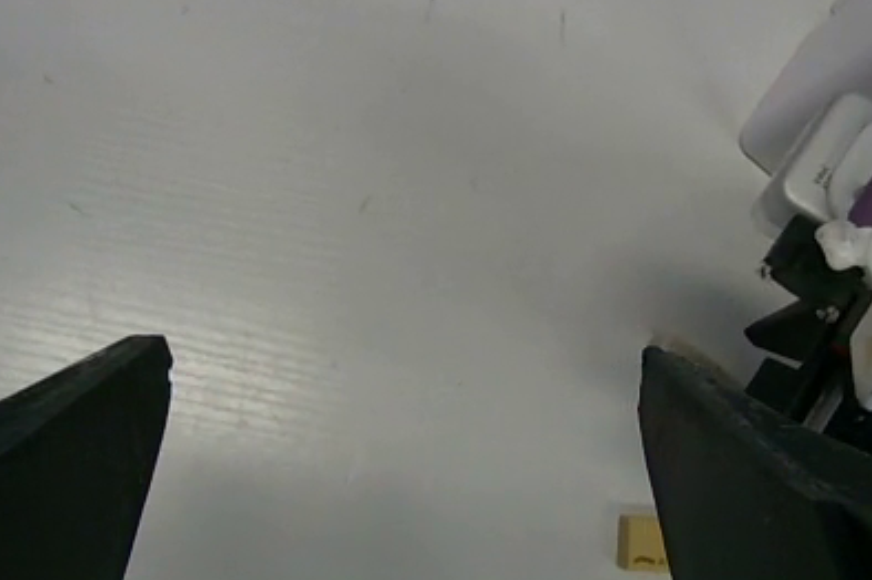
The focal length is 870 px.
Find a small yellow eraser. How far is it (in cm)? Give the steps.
Location: (638, 534)
Edge pixels: (642, 514), (642, 570)
Size in pixels = 570 − 514 = 56 px
Real size ≈ 2.2 cm
Depth = focal length × real size ÷ size in pixels = 870 × 2.2 ÷ 56 = 34.2 cm
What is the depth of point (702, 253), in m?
0.405
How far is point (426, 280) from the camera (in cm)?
37.3
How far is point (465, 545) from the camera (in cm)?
35.4
